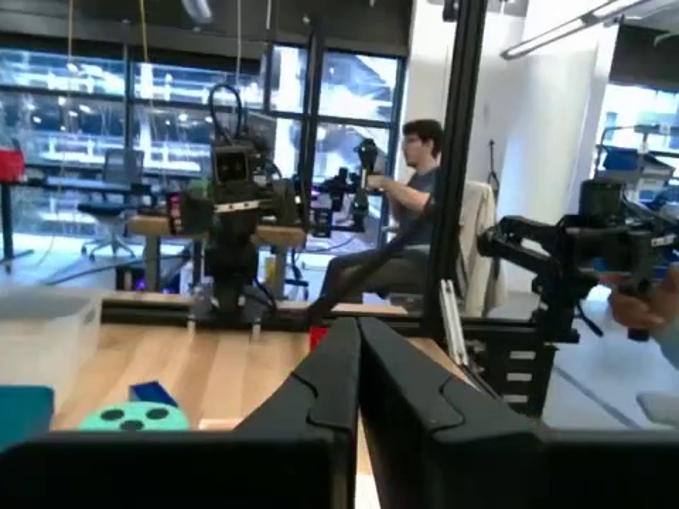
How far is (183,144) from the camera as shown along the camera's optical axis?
4.121 meters

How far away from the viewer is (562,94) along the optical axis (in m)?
4.015

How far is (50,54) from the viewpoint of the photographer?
391.2cm

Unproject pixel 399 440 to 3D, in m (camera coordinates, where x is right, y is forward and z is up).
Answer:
(0.009, 0.071, -0.029)

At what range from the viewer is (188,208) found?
563 mm

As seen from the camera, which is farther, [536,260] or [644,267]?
[536,260]

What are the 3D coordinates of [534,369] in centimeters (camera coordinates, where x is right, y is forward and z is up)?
(35.3, 84.6, -21.0)

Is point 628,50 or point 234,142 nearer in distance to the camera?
point 234,142

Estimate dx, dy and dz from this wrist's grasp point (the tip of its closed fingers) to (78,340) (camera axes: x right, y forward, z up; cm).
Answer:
(-32.9, 44.0, -8.6)

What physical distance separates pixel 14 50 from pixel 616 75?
535.2cm

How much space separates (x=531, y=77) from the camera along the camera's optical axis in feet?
13.203

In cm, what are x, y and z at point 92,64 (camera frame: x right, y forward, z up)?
(-218.8, 394.8, 168.6)

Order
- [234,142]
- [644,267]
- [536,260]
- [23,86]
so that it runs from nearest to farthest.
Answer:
[234,142], [644,267], [536,260], [23,86]

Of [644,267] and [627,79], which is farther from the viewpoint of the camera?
[627,79]

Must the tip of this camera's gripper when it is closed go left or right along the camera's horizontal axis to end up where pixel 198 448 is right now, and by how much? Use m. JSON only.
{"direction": "left", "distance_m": 0.016}

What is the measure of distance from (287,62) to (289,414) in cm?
425.5

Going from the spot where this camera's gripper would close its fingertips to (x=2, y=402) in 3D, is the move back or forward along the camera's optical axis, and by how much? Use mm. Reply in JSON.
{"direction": "forward", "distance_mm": 277}

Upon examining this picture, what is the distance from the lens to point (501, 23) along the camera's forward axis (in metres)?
3.981

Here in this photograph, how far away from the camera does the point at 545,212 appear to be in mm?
4183

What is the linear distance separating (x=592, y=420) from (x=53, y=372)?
2.575 m

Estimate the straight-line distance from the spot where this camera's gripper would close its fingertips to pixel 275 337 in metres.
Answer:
0.663

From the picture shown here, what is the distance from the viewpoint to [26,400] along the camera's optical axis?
390mm

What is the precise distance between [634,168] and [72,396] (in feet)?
15.549

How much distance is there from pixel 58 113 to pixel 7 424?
176.05 inches

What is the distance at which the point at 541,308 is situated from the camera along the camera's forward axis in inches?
34.48

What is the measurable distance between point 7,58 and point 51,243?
1.672 meters

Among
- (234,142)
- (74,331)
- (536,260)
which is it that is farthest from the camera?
(536,260)
